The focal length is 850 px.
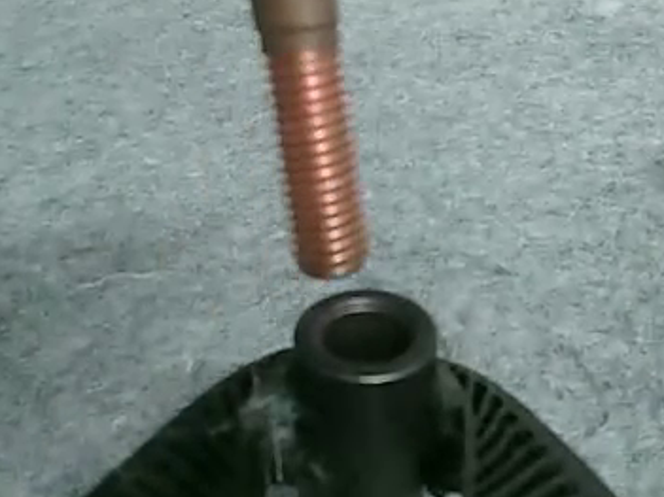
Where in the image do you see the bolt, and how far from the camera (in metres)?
(297, 61), 0.095 metres

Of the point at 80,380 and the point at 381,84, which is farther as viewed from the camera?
the point at 381,84

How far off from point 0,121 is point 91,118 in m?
0.04

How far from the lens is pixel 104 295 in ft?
0.92

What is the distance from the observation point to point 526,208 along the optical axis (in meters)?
0.29

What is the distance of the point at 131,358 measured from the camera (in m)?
0.26

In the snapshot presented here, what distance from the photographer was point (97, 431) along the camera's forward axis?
0.24 metres

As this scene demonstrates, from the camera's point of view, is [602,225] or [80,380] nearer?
[80,380]

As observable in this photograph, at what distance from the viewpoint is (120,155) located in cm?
34.0

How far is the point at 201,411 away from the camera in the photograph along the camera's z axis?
0.359 ft

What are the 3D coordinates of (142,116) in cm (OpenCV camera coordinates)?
(-7.8, -5.5, 36.1)

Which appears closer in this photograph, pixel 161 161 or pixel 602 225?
pixel 602 225

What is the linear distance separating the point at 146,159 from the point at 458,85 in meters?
0.13

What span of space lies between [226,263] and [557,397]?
117 mm

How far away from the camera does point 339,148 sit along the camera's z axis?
98 mm

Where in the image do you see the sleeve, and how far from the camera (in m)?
[362, 422], 0.105 m

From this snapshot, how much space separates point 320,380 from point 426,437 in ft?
0.06

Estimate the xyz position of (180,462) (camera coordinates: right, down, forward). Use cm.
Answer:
(-1.7, 2.4, 10.0)

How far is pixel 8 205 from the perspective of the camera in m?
0.32
